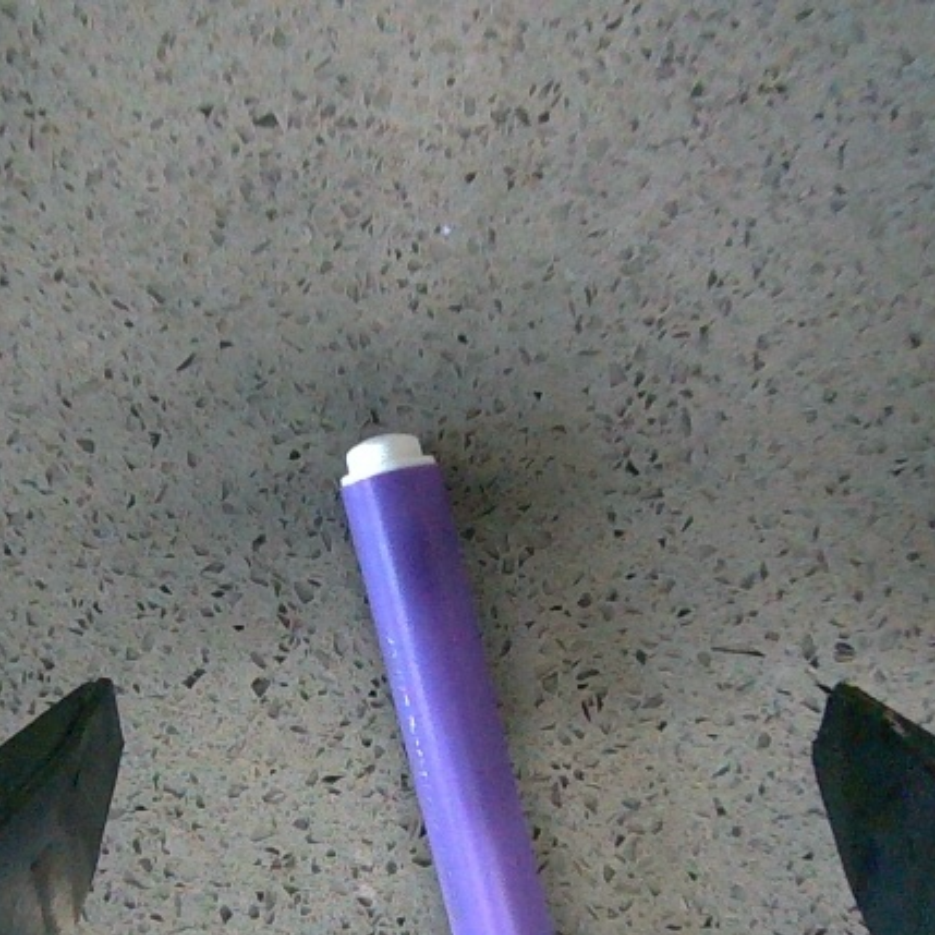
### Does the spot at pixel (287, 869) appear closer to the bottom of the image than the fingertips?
yes

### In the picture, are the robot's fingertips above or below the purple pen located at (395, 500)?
below

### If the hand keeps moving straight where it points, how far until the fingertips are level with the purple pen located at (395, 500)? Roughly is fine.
approximately 4 centimeters

